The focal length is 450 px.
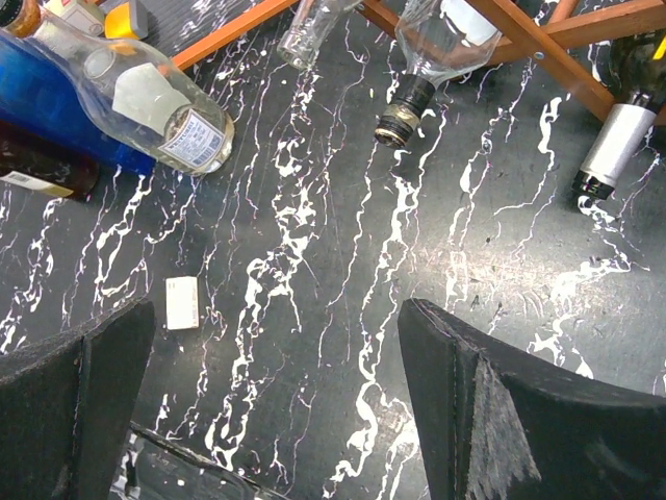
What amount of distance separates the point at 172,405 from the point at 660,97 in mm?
513

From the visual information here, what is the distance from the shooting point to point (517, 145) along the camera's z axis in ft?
1.381

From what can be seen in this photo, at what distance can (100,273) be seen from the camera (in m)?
0.532

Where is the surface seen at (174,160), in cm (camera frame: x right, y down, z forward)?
(-16.5, -9.2, 45.7)

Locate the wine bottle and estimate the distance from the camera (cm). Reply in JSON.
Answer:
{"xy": [631, 108], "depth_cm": 34.4}

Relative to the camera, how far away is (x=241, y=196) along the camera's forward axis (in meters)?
0.493

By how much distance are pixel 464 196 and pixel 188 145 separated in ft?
0.886

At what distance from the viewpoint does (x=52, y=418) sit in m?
0.083

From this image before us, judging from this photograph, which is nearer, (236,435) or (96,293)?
(236,435)

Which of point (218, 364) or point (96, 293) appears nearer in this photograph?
point (218, 364)

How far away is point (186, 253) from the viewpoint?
50.1 centimetres

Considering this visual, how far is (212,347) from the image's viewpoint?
474 mm

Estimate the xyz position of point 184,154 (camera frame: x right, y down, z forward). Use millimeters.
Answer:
(-151, -97, 449)

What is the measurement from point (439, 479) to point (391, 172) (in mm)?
364

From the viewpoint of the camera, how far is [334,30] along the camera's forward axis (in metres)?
0.493

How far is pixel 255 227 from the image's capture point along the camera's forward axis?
18.99 inches

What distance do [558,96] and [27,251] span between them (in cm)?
64.4

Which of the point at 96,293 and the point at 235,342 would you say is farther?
the point at 96,293
